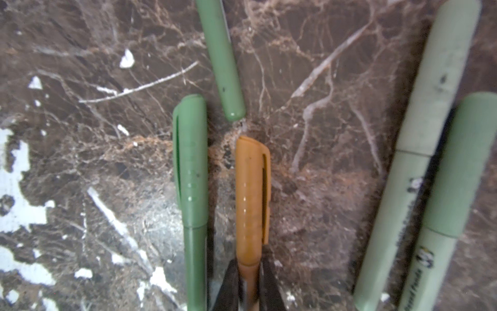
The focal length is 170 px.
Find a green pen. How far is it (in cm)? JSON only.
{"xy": [211, 11], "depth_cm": 7.3}
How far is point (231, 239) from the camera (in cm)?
9.7
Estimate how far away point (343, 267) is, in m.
0.10
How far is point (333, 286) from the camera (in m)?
0.10
